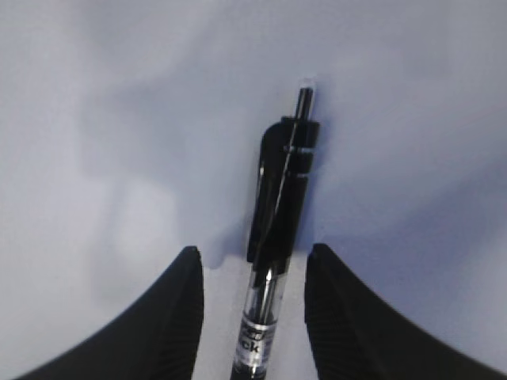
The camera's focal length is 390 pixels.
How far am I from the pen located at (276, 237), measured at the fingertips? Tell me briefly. Estimated at 1.0 centimetres.
